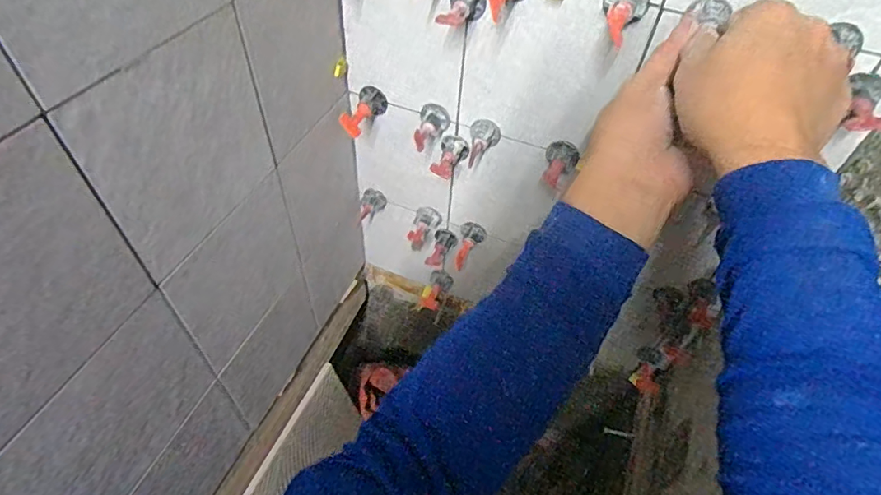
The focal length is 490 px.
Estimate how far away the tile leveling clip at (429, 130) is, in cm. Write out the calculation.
Edge pixels: (435, 103), (421, 152)
Real span ≈ 5.2 cm
Span in the image = √((435 - 421)² + (152 - 103)²) = 51 px
Depth = focal length × real span / span in the image = 490 × 5.2 / 51 = 50.0 cm
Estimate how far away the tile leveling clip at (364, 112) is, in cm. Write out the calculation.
Edge pixels: (343, 128), (382, 92)
Real span ≈ 5.6 cm
Span in the image = √((382 - 343)² + (128 - 92)²) = 53 px
Depth = focal length × real span / span in the image = 490 × 5.6 / 53 = 51.8 cm
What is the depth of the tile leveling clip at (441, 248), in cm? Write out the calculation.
Edge pixels: (449, 230), (435, 267)
Real span ≈ 5.2 cm
Span in the image = √((449 - 435)² + (267 - 230)²) = 40 px
Depth = focal length × real span / span in the image = 490 × 5.2 / 40 = 63.7 cm
